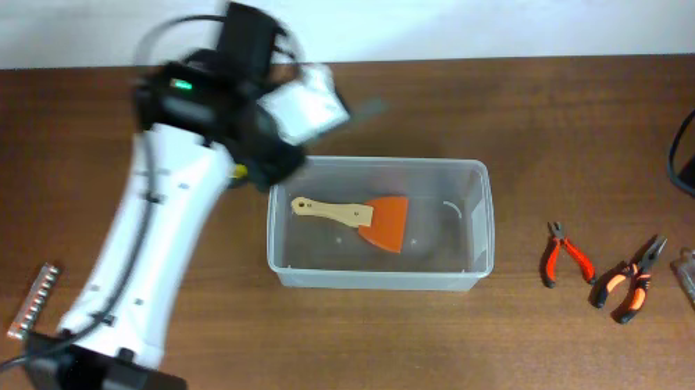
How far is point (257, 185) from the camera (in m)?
0.67
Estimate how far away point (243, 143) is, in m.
0.59
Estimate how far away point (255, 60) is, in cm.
56.9
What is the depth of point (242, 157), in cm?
63.2
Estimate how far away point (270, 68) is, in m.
0.59
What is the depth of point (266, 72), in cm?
58.2
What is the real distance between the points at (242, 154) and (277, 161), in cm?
5.7
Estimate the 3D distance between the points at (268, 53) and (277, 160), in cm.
12.5
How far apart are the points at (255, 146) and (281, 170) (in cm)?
6.1
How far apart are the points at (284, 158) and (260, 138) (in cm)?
6.0
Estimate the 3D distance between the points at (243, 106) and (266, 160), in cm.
16.3
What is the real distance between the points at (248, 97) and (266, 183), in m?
0.17
